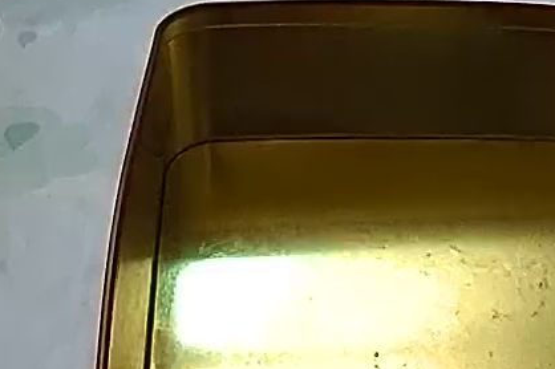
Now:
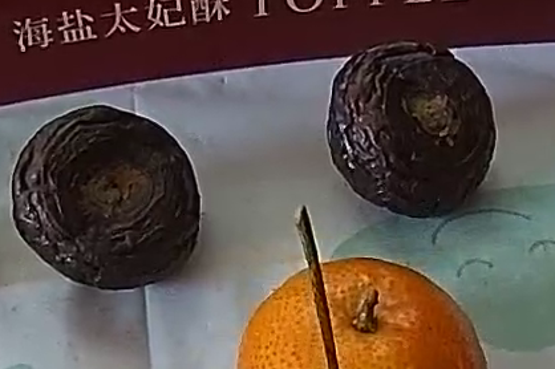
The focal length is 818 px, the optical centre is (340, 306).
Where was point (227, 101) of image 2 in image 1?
out of view
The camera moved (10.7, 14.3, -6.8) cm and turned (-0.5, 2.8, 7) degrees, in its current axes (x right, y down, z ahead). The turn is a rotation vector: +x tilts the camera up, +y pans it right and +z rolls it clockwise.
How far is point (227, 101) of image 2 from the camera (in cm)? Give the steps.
Match in image 1: out of view, so can't triangulate
Depth ~ 20.5 cm
